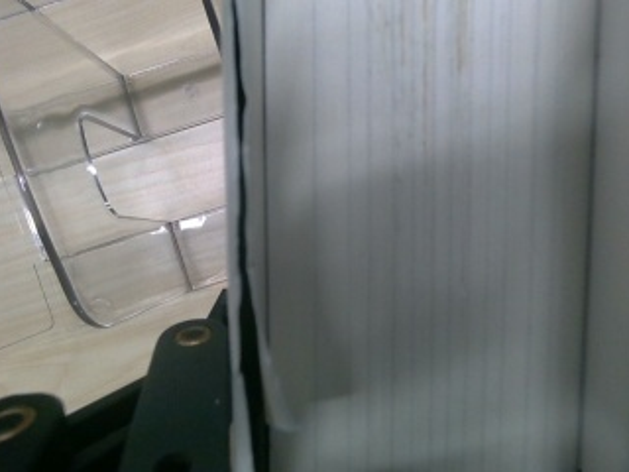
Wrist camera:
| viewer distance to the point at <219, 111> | 27.0 centimeters |
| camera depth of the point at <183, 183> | 27.3 centimeters |
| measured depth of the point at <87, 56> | 26.5 centimeters |
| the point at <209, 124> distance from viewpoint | 27.1 centimeters |
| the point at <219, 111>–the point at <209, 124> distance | 1.1 centimeters |
